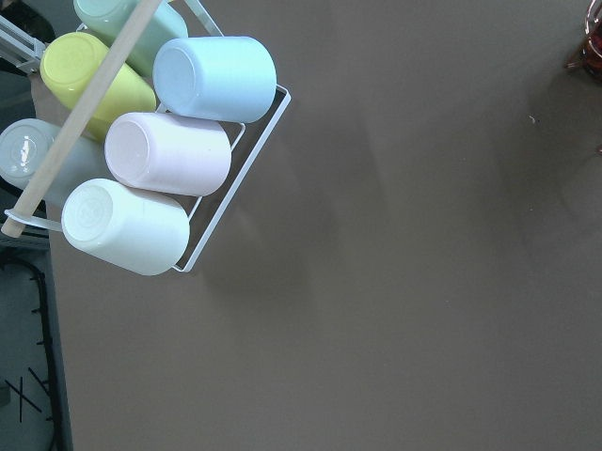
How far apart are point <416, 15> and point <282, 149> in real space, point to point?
Approx. 203 millimeters
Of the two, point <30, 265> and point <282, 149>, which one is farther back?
Point <30, 265>
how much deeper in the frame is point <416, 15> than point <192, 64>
Approx. 140 millimeters
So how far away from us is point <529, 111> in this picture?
Approx. 432 millimeters
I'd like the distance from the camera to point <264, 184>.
Approx. 483 millimeters
